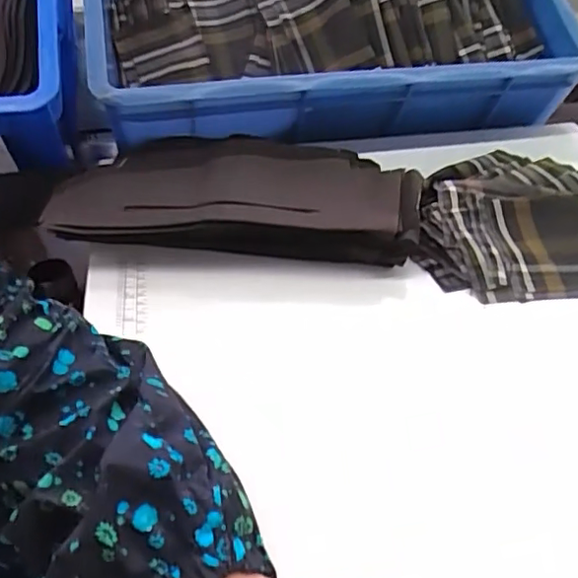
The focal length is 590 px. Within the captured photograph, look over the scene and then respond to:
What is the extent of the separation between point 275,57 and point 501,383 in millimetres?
426

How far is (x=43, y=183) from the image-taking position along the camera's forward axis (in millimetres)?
584

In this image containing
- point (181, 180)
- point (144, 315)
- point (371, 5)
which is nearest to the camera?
point (144, 315)

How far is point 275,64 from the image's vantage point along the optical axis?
642 millimetres

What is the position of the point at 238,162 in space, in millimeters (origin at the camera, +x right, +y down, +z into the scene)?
(-47, -117, 540)

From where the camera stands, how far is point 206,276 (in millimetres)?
459

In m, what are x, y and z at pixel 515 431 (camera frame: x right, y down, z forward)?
(0.182, 0.114, 0.471)

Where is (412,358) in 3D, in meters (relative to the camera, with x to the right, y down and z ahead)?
(0.097, 0.054, 0.458)

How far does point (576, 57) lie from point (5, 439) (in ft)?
2.107

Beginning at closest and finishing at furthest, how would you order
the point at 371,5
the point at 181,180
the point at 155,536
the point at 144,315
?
the point at 155,536 → the point at 144,315 → the point at 181,180 → the point at 371,5

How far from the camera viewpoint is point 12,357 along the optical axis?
289 mm

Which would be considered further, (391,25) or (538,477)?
(391,25)

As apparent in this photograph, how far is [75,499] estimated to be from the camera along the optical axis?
0.246 meters

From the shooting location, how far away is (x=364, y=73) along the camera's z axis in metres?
0.579

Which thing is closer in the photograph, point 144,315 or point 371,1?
point 144,315

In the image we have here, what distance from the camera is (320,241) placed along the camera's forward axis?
0.452 m

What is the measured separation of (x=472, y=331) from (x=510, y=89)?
0.323m

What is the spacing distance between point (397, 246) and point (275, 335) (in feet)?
0.379

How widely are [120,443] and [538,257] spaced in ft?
1.180

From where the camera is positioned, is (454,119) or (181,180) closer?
(181,180)

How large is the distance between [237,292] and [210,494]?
0.215 m

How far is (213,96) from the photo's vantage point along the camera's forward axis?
0.558 m

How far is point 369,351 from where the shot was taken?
0.455 metres
